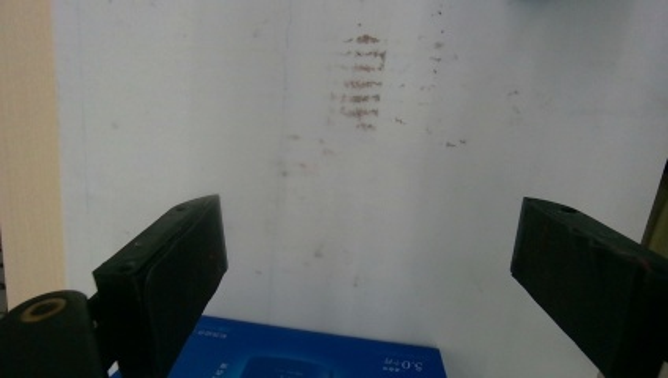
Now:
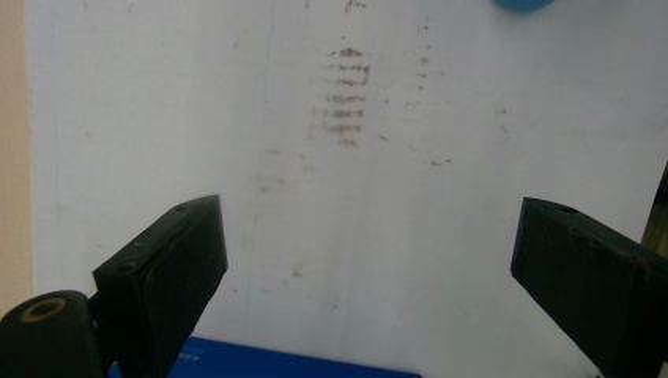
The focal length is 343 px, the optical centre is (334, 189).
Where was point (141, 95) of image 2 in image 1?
[164, 85]
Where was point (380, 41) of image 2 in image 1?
[395, 27]
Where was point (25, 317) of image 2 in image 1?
on the gripper
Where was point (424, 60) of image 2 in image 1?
[438, 44]
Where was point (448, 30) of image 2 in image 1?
[461, 15]
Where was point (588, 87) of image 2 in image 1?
[598, 67]
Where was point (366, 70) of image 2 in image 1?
[382, 55]
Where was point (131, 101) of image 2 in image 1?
[155, 92]
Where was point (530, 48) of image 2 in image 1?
[541, 30]
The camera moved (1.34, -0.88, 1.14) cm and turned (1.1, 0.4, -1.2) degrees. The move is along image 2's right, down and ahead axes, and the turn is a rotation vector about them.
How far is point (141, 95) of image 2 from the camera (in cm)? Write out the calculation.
In image 1: (164, 85)
Lens distortion: small
Without the rotation = (164, 85) rotated by (-1.1, -0.4, 1.2) degrees = (164, 88)
Shift in x = 164 − 141 = 23 px
Pixels from centre = 164 − 334 = -170 px
Depth = (focal length × move right − pixels from centre × move ahead) ÷ shift = (343 × 1.34 − (-170) × 1.14) ÷ 23 = (459.62 − (-193.8)) ÷ 23 = 653.42 ÷ 23 = 28.4 cm
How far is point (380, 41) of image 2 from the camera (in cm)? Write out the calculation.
In image 1: (395, 27)
Lens distortion: small
Without the rotation = (395, 27) rotated by (-1.1, -0.4, 1.2) degrees = (395, 36)
Shift in x = 395 − 380 = 15 px
Pixels from centre = 395 − 334 = 61 px
Depth = (focal length × move right − pixels from centre × move ahead) ÷ shift = (343 × 1.34 − 61 × 1.14) ÷ 15 = (459.62 − 69.54) ÷ 15 = 390.08 ÷ 15 = 26.0 cm
